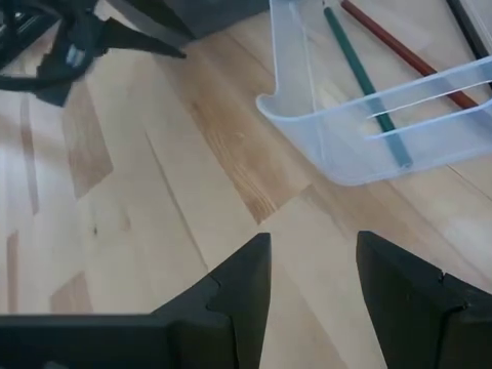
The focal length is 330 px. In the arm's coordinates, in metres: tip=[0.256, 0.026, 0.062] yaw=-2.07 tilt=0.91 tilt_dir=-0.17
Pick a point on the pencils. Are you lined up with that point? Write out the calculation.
Pencils: pixel (361, 67)
Spot straight below the gripper: (361, 288)
Offset right in the image ~ 0.017 m
Offset up in the image ~ 0.155 m
Image right, in the arm's axes = (cos(yaw), sin(yaw)) = (cos(-2.07), sin(-2.07)) = (-0.479, -0.878)
Image up, in the arm's axes = (-sin(yaw), cos(yaw)) = (0.878, -0.479)
Move = offset right * image right + offset up * image up = 0.017 * (-0.479, -0.878) + 0.155 * (0.878, -0.479) = (0.128, -0.089) m
New position = tip + move = (0.256, 0.026) + (0.128, -0.089) = (0.384, -0.063) m
Distance to move = sqrt(0.128**2 + (-0.089)**2) = 0.156 m
Lined up (within 0.02 m)? 0.156 >= 0.02, so no
